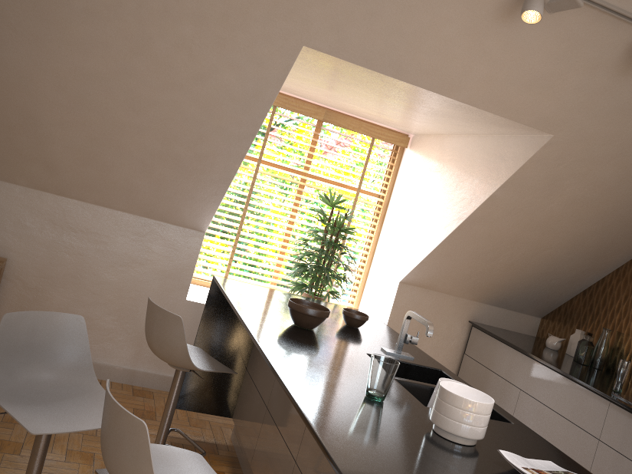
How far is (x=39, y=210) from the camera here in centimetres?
422

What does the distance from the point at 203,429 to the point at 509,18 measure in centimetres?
286

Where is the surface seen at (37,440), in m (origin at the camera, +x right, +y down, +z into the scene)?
(-0.93, 0.68, 2.34)

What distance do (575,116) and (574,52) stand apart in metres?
0.45

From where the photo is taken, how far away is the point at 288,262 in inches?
213

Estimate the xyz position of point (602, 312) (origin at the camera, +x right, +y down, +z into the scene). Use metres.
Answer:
(1.99, 0.52, 4.72)

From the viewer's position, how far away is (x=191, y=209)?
4305 mm

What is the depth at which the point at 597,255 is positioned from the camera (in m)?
4.56

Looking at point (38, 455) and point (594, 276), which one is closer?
point (38, 455)

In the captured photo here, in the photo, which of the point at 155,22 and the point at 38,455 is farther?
the point at 155,22

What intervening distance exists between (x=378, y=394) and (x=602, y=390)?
200cm

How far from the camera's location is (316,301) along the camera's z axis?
406cm

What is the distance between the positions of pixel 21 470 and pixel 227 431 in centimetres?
136

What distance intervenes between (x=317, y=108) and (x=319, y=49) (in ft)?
6.44

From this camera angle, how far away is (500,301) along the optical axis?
16.8 ft

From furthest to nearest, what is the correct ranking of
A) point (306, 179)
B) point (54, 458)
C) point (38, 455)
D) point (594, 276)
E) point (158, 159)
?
point (306, 179) → point (594, 276) → point (158, 159) → point (54, 458) → point (38, 455)

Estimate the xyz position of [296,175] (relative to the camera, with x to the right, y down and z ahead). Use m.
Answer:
(-0.15, -0.48, 5.21)

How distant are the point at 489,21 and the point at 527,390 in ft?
7.98

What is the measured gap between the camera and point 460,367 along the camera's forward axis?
203 inches

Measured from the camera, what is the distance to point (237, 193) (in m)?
5.08

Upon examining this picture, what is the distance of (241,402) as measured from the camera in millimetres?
4003

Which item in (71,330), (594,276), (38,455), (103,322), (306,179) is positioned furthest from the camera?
(306,179)

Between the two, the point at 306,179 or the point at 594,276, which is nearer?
the point at 594,276
